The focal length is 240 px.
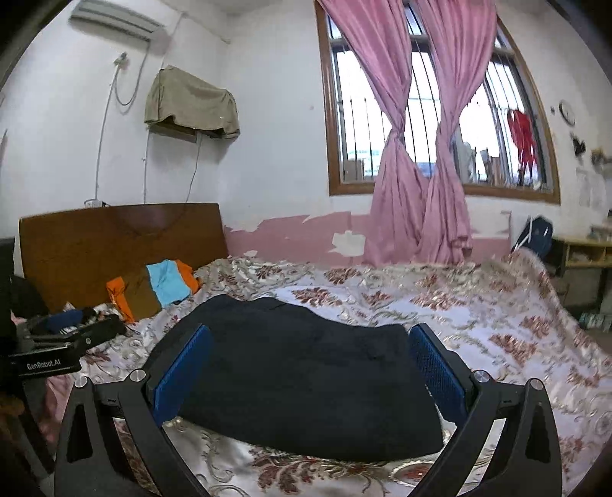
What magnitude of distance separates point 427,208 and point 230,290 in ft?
3.961

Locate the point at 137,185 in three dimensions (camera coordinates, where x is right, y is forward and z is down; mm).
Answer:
(-1000, 1078, -428)

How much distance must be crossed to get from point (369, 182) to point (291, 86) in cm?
97.0

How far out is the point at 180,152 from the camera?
135.9 cm

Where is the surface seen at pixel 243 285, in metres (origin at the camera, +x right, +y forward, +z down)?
(-0.350, 1.250, 0.147)

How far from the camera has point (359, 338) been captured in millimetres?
427

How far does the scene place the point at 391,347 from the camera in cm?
39.3

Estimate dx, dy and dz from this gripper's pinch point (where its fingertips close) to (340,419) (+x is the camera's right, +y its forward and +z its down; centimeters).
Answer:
(4.5, 13.4, 18.3)

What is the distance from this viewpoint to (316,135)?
146.1 cm

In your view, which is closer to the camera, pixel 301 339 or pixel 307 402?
pixel 307 402

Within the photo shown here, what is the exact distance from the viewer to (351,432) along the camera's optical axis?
245 millimetres

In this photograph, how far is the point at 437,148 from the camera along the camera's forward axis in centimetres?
121.6

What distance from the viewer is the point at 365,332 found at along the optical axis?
457 millimetres

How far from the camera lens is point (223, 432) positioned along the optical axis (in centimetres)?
27.3

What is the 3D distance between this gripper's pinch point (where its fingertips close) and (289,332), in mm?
291

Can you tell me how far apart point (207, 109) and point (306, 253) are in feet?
4.339

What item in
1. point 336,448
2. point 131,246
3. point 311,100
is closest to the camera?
point 336,448

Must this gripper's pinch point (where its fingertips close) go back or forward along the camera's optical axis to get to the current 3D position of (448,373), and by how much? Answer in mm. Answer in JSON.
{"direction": "back", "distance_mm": 63}

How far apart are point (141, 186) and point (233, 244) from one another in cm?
88.1

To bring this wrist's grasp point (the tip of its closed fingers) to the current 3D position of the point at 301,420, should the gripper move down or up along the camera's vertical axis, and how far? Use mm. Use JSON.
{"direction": "down", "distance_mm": 184}

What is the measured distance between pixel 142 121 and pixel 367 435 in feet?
5.655

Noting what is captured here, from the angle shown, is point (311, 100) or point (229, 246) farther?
point (229, 246)

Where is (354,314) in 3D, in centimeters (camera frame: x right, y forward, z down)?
(16.3, 78.6, 19.3)

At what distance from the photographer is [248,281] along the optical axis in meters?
1.325

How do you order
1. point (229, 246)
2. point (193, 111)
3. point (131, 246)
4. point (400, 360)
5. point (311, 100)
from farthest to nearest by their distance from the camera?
point (229, 246), point (311, 100), point (193, 111), point (131, 246), point (400, 360)

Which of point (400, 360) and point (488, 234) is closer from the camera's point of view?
point (400, 360)

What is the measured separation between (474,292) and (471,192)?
0.707 meters
